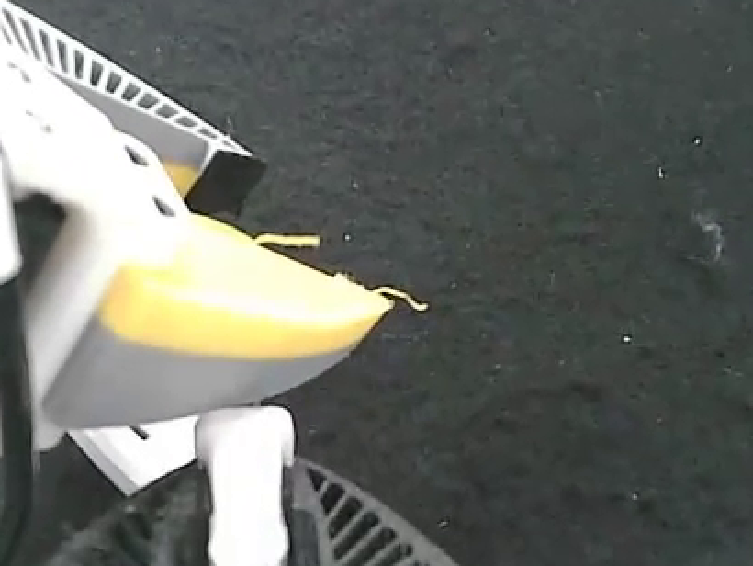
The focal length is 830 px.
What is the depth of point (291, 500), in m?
0.122
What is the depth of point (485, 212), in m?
0.246
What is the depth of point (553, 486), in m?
0.212
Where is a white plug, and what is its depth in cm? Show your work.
Pixel: (243, 443)
Edges: (210, 555), (287, 555)
Size in the image = 287 - 210 = 77 px
Real size ≈ 1.1 cm
Distance from the camera = focal length * real size / size in the image = 830 * 1.1 / 77 = 11.9 cm
